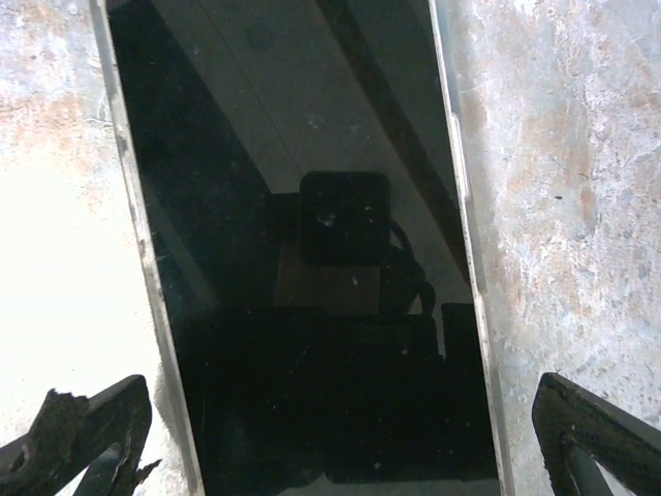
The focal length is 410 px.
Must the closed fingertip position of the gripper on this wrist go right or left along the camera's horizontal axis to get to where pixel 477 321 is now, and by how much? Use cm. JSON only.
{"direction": "right", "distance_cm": 3.4}

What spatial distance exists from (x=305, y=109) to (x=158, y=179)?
0.04 m

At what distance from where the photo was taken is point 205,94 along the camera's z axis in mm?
95

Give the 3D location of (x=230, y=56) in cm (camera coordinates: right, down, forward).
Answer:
(-2.4, -4.5, 9.4)

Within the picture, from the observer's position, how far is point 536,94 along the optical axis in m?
0.10

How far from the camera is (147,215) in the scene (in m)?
0.10

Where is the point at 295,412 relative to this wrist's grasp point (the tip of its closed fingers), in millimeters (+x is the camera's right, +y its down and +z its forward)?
(-12, 6, 5)

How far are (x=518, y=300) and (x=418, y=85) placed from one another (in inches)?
2.35

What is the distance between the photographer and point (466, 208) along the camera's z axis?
0.10 metres

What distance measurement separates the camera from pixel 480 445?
0.10 m

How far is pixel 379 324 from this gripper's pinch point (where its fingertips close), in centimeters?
1.9

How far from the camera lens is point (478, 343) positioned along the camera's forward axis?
101mm

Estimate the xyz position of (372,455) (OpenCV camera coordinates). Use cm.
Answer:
(0.9, 5.2, 10.1)

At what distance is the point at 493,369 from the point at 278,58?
9.4cm

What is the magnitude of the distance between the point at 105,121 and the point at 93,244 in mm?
30

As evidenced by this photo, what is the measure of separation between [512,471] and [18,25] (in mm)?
168

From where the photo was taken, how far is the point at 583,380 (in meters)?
0.10

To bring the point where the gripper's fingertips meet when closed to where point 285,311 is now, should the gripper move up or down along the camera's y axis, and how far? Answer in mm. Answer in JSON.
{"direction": "up", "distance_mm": 19}

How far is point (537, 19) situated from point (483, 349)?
0.08m

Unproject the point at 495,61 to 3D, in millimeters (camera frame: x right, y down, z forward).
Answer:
(40, -47, 101)

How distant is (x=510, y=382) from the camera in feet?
0.34

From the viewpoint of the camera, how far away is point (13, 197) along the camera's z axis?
0.10m
